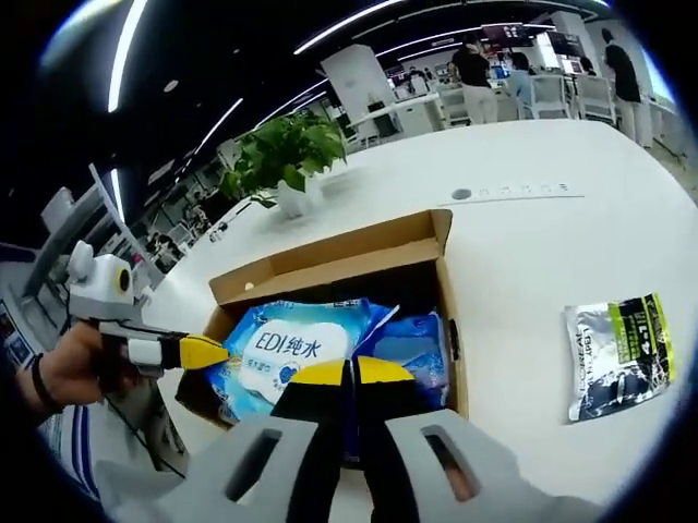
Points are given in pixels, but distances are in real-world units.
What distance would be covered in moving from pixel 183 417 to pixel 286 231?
0.533m

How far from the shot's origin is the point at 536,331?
0.159 meters

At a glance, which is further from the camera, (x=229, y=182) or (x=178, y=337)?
(x=229, y=182)

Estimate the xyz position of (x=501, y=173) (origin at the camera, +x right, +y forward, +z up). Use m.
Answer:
(0.313, 0.379, 0.173)

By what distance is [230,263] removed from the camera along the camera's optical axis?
0.659 m

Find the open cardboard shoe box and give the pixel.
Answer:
[327,259]

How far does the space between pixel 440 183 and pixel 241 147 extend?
520mm

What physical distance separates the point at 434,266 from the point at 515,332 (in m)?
0.114

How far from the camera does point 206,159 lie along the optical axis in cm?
492.5

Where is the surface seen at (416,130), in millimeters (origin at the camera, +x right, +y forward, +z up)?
(872, 2619, 1682)

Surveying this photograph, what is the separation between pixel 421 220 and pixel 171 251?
19.328ft

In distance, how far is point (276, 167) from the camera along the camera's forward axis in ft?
1.714

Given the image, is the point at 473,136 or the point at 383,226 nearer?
the point at 383,226

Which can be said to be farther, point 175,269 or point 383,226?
point 175,269

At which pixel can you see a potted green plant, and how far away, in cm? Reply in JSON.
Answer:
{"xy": [286, 153], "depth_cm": 52.1}

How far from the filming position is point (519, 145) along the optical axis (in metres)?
0.437

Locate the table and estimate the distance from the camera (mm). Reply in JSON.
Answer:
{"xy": [524, 251], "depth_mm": 232}

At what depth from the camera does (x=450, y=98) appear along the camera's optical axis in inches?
81.05

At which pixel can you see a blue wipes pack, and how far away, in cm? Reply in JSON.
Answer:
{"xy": [286, 349], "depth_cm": 15.5}

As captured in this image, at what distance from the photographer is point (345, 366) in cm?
10.3

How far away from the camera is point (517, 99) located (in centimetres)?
153.3
